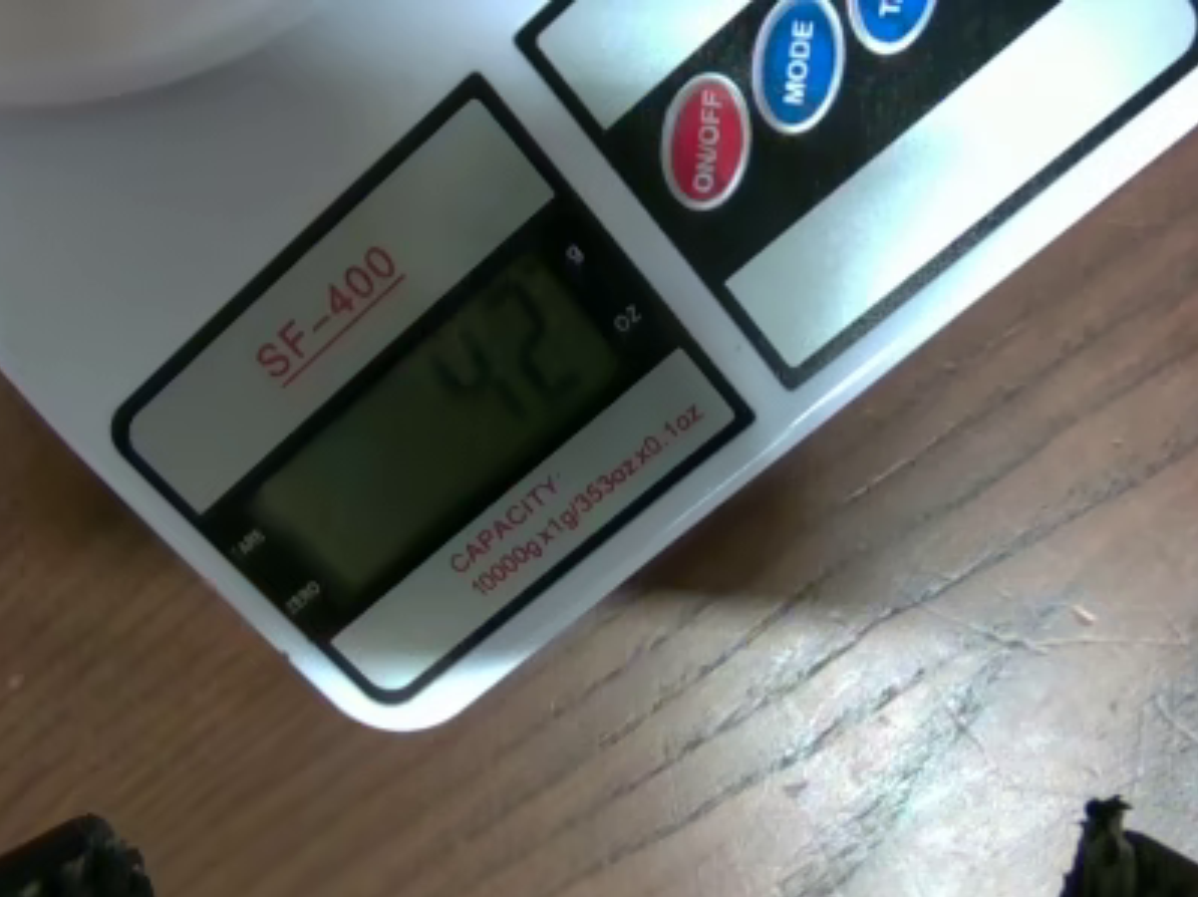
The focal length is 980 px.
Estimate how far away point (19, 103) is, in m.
0.12
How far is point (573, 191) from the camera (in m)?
0.12
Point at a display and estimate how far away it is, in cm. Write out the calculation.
Location: (471, 404)
Edges: (297, 547), (582, 312)
Span in the image = √((582 − 297)² + (547 − 312)²) = 369 px
Actual span ≈ 5.0 cm
Depth = focal length × actual span ÷ span in the image = 980 × 5.0 ÷ 369 = 13.3 cm
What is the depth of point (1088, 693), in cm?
15.3
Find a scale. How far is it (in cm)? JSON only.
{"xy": [431, 287], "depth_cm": 12.5}
